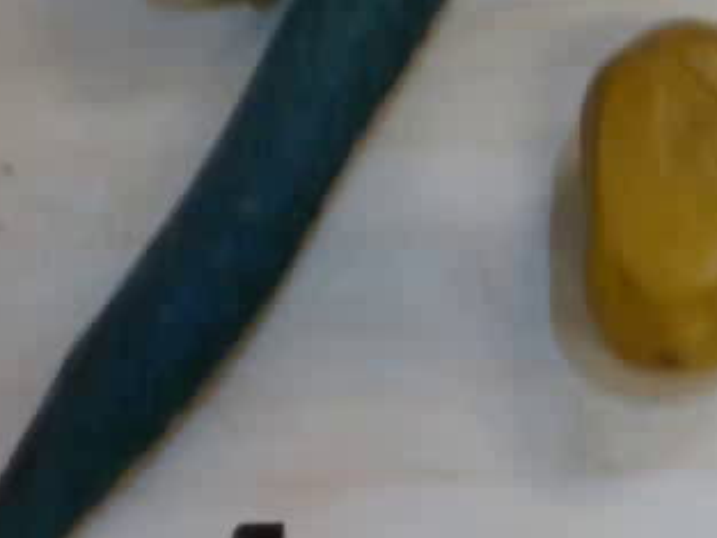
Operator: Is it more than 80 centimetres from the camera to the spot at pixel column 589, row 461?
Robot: No.
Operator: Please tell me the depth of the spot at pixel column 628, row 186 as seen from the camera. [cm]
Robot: 34.3 centimetres.
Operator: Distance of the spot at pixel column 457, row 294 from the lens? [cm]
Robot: 39.7 centimetres.
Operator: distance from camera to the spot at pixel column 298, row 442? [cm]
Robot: 38.6 centimetres.
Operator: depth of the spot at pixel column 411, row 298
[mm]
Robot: 398 millimetres.
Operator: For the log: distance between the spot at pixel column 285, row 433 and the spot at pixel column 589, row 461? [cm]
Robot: 8.4 centimetres.
